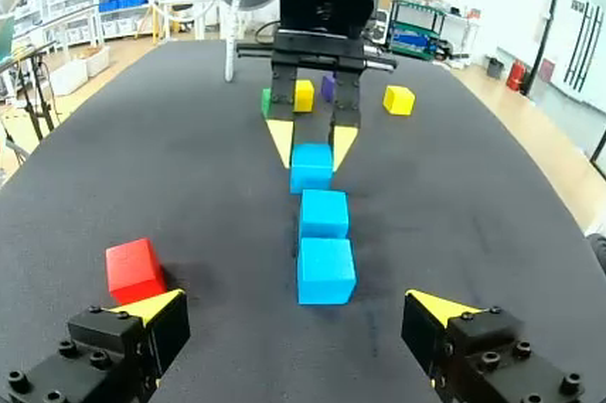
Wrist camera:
distance from camera to the red cube located at (132, 265) (mm) = 143
depth at the yellow cube located at (399, 98) (mm) = 370
3D dist the red cube located at (132, 265) to the blue cube located at (327, 277) (mm) = 109
